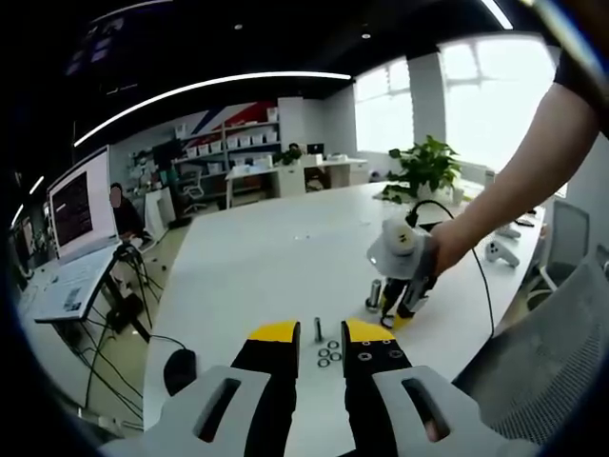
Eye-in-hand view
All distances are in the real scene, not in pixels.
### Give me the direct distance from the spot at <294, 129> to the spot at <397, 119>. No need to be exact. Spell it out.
Two hundred ninety centimetres.

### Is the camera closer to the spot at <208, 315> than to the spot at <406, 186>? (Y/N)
Y.

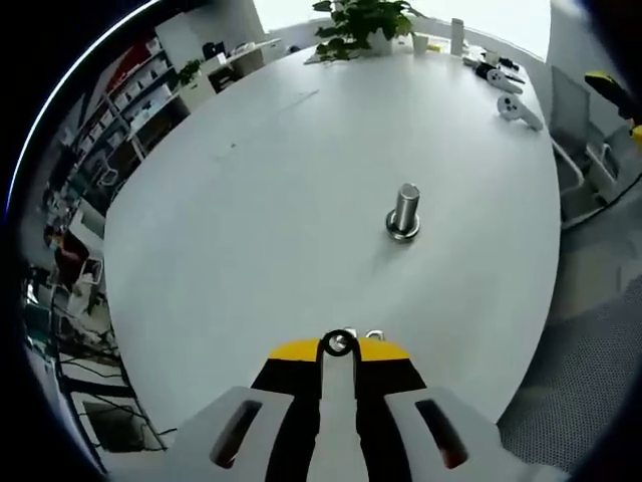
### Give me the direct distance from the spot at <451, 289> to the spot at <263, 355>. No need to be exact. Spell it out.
Twenty centimetres.

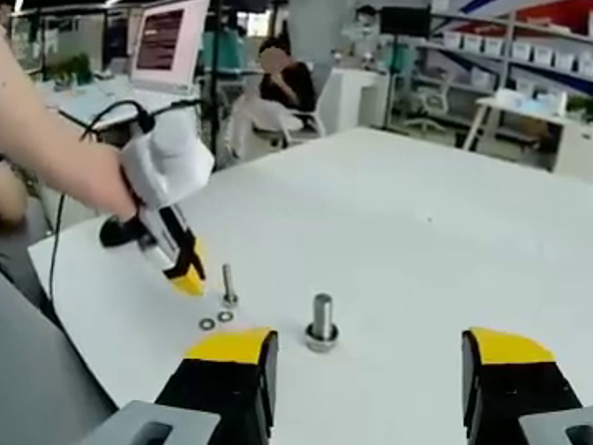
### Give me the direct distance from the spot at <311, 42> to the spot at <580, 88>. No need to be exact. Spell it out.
Four hundred fifty-three centimetres.

